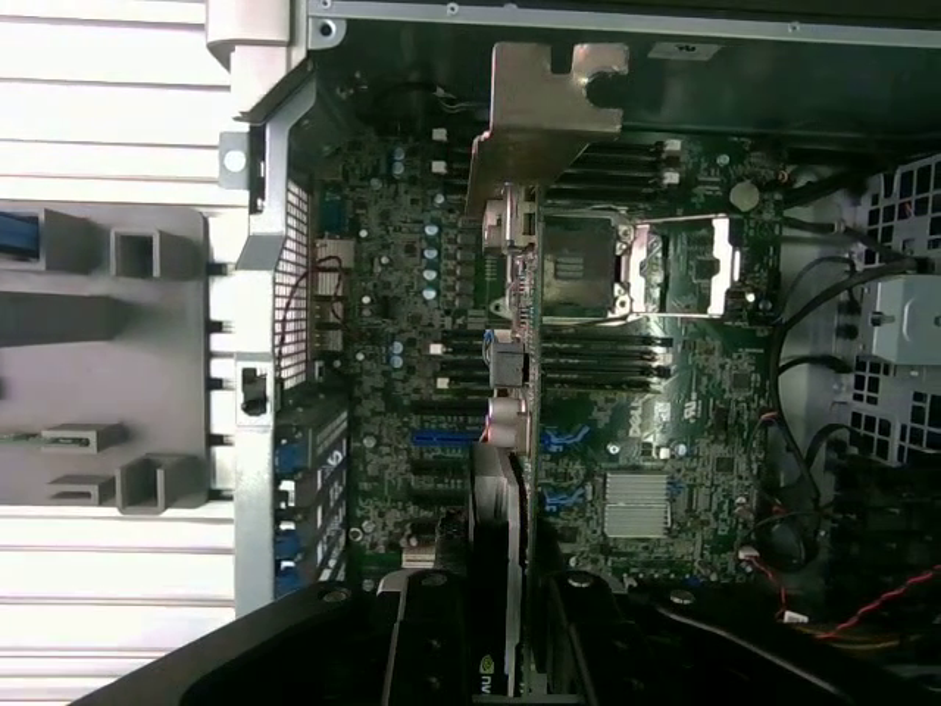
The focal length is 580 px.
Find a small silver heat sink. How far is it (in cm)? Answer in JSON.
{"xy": [635, 508], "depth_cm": 39.2}
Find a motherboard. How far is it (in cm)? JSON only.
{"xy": [399, 369], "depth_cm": 38.5}
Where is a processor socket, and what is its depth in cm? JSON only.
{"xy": [588, 271], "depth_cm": 38.1}
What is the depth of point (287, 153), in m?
0.24
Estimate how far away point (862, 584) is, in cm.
33.3
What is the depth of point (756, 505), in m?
0.40
